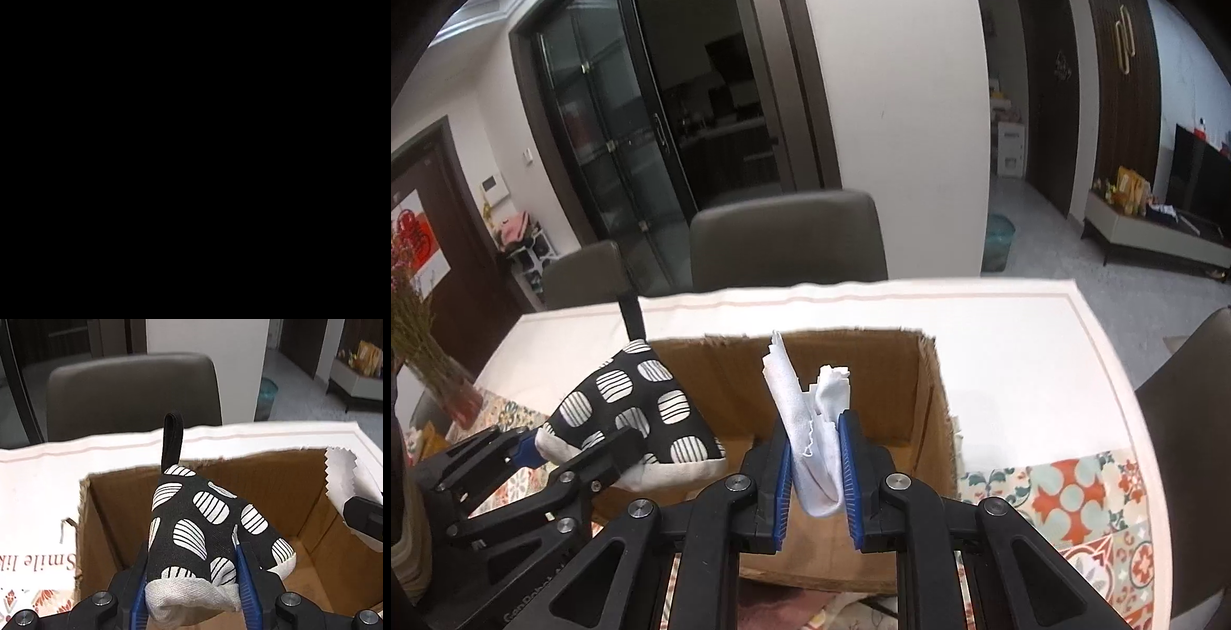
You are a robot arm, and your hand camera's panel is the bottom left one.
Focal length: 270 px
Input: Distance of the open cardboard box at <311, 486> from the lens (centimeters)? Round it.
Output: About 26 centimeters.
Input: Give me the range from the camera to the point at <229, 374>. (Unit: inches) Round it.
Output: Looks like 52 inches.
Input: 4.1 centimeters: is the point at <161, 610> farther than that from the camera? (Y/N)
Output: Y.
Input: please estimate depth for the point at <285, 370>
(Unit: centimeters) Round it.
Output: Maybe 268 centimeters.
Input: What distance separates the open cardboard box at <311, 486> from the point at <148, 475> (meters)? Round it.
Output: I'd say 0.17 meters.
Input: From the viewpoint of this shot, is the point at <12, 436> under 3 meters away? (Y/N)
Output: Y.
